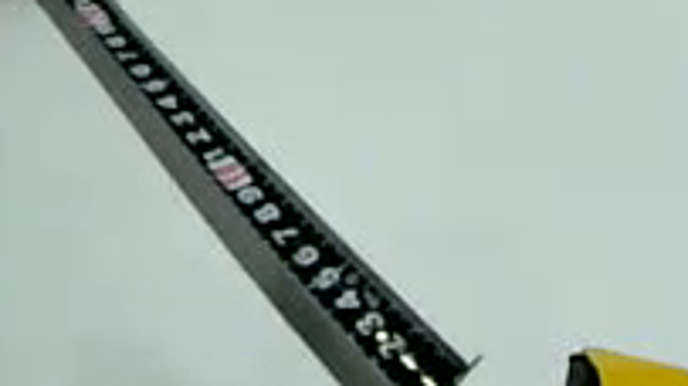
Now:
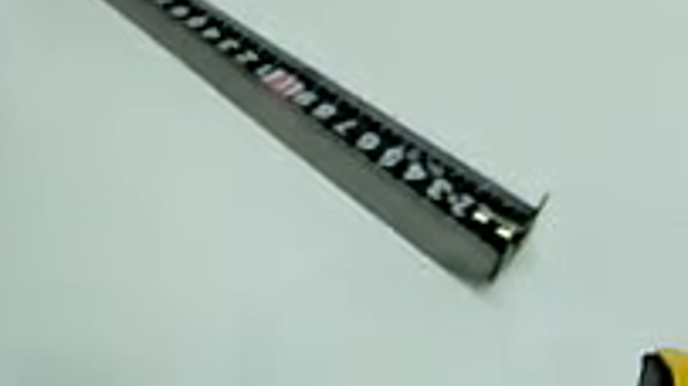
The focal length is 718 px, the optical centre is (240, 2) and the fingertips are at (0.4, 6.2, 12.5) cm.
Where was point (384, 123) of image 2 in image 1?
[327, 238]
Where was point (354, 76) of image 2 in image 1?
[310, 170]
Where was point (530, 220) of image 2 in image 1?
[460, 375]
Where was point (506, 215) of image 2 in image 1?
[435, 365]
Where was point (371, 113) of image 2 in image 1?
[315, 223]
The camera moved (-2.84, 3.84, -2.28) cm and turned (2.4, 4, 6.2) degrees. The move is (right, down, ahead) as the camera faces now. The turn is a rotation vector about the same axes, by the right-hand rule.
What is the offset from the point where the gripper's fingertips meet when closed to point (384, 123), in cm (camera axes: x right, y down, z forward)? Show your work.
In image 1: (327, 238)
Lens distortion: small
With the camera's turn undone = (327, 238) rotated by (-2.4, -4, -6.2) degrees = (304, 262)
Parallax in y = 262 - 123 = 139 px
Pixels from centre = 262 - 2 = 260 px
Depth = (focal length * move down - pixels from centre * move ahead) / parallax = (718 * 3.84 - 260 * (-2.28)) / 139 = (2757.12 - (-592.8)) / 139 = 3349.92 / 139 = 24.1 cm
Right of the camera ≈ 5.0 cm
Down from the camera ≈ 4.2 cm
Offset = (right, down, depth) - fingertips = (5.0, 4.2, 24.1) - (0.4, 6.2, 12.5) = (4.6, -2.0, 11.6) cm
Would the fingertips close on that exact spot? no
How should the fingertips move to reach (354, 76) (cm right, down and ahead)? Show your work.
In image 1: (310, 170)
Lens distortion: small
With the camera's turn undone = (310, 170) rotated by (-2.4, -4, -6.2) degrees = (280, 195)
Parallax in y = 195 - 76 = 119 px
Pixels from centre = 195 - 2 = 193 px
Depth = (focal length * move down - pixels from centre * move ahead) / parallax = (718 * 3.84 - 193 * (-2.28)) / 119 = (2757.12 - (-440.04)) / 119 = 3197.16 / 119 = 26.9 cm
Right of the camera = (x - centre x) * depth / focal length = (354 - 240) * 26.9 / 718 = 4.3 cm
Down from the camera = (y - centre y) * depth / focal length = (76 - 2) * 26.9 / 718 = 2.8 cm
Offset = (right, down, depth) - fingertips = (4.3, 2.8, 26.9) - (0.4, 6.2, 12.5) = (3.9, -3.4, 14.4) cm
Would the fingertips close on that exact spot? no
